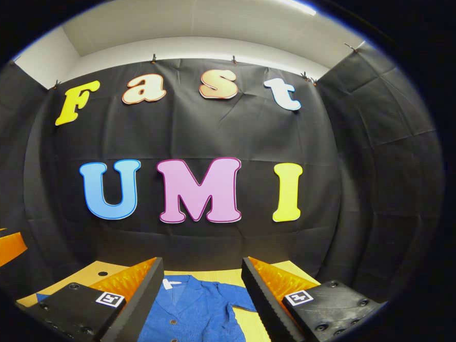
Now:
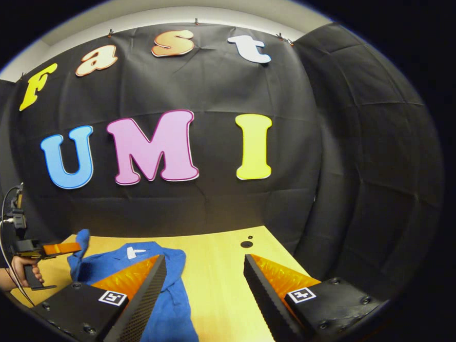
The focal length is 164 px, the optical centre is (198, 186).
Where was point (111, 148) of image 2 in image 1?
[159, 186]
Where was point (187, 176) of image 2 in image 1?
[230, 218]
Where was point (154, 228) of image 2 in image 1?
[192, 264]
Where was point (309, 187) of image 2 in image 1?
[329, 225]
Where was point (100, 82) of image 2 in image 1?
[149, 115]
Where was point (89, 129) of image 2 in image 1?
[137, 163]
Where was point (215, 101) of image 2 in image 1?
[258, 150]
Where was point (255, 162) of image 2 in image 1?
[288, 206]
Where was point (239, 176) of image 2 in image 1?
[274, 219]
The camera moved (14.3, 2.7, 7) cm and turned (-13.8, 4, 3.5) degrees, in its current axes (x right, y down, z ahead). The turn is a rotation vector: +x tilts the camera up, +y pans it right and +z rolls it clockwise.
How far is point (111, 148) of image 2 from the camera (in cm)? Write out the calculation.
Match in image 1: (159, 186)
Lens distortion: too large to triangulate
Depth: about 60.5 cm
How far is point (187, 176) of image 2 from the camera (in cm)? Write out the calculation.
Match in image 1: (230, 218)
Lens distortion: too large to triangulate
Depth: about 67.1 cm
